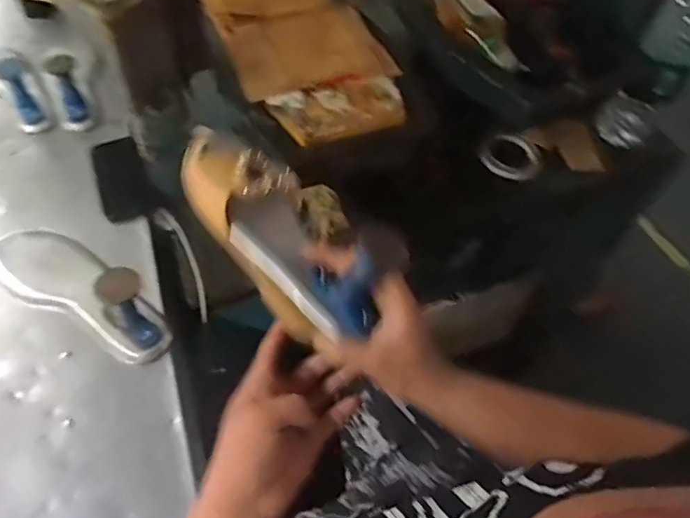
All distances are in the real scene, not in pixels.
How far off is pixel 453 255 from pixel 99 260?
1.722 ft

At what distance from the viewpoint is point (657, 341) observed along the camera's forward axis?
124.5 cm

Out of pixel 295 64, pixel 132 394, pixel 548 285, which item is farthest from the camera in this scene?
pixel 548 285

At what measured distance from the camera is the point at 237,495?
1.244ft

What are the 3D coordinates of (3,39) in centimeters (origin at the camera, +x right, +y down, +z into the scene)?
(-63.8, -41.0, 97.2)

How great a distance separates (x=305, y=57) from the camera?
0.750 m

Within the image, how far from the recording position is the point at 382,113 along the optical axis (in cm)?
67.7

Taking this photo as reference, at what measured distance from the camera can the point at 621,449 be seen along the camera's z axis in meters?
0.457

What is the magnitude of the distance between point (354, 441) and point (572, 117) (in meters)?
0.648

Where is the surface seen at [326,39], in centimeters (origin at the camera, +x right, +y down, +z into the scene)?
(-2.6, -31.2, 75.4)

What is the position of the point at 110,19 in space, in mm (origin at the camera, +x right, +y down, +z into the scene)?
(-246, -251, 549)

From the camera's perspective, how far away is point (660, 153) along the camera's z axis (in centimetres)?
93.8

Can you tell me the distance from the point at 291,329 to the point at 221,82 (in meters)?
0.423

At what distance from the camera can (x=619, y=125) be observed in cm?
91.9

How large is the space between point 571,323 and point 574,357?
0.087 meters

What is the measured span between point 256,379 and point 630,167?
2.672 feet

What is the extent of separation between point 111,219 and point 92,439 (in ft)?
1.020

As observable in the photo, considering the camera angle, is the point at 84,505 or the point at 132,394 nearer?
the point at 84,505

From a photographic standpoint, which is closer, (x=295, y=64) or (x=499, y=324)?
(x=295, y=64)

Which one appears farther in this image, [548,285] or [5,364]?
[548,285]

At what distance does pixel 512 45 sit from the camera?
820 mm

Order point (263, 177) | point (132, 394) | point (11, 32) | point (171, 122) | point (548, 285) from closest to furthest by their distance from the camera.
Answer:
point (263, 177) < point (132, 394) < point (171, 122) < point (11, 32) < point (548, 285)

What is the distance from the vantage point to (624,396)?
4.298 ft
